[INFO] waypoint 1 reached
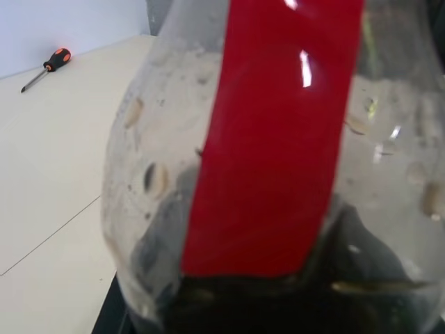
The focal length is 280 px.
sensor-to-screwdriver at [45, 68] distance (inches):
21.5
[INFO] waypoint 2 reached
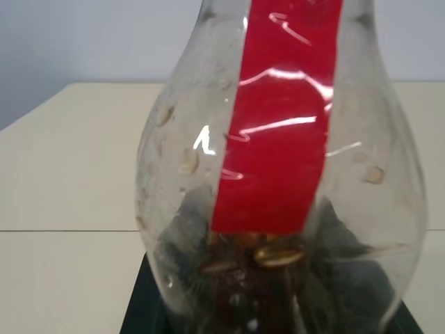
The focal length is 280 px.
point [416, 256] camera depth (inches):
6.7
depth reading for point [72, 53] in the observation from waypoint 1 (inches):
24.5
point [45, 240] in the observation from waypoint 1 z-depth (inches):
8.9
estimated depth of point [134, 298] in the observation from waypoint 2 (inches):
2.5
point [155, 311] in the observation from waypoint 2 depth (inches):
2.3
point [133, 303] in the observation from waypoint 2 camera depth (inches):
2.4
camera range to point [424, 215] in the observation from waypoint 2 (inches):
7.2
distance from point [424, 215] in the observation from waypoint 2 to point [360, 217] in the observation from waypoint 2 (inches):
2.7
